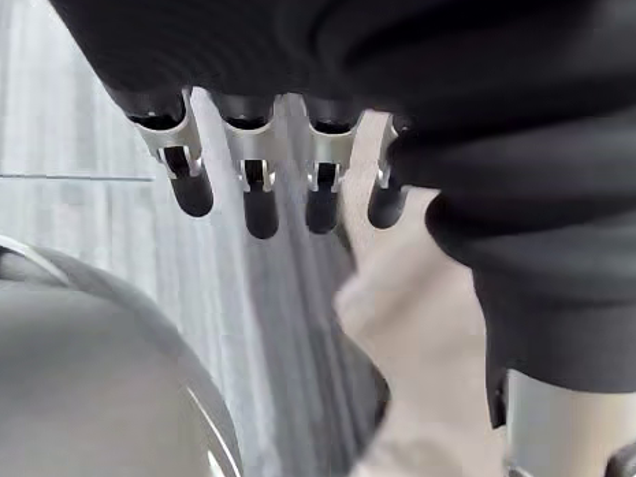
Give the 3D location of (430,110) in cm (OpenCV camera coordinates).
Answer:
(1.6, -1.8, 6.0)

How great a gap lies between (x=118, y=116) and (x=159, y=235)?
0.248m

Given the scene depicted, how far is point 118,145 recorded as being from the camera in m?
0.745

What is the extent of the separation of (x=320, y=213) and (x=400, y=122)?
128mm

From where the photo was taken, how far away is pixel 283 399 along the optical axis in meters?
0.586

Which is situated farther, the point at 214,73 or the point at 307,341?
the point at 307,341

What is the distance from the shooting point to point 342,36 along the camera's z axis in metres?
0.062

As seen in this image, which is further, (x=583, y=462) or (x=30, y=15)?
(x=30, y=15)

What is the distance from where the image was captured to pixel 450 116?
0.059 m

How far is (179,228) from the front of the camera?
2.262ft

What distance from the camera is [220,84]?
0.297 feet

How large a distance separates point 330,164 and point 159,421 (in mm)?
108

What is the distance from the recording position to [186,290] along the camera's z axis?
0.641 m

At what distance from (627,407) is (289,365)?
1.921 ft

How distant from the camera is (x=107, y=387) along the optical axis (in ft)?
0.418

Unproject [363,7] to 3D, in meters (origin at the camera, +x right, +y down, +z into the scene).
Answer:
(0.006, -0.029, 0.056)

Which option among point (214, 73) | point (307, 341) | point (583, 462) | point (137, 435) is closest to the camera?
point (583, 462)

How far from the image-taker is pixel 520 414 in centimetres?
7.2

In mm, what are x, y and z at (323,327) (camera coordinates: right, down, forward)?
(8, 143, 653)

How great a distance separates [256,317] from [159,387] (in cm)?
50.8

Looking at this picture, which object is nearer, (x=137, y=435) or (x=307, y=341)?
(x=137, y=435)

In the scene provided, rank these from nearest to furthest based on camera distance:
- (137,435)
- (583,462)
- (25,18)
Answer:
(583,462), (137,435), (25,18)

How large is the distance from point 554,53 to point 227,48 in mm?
54
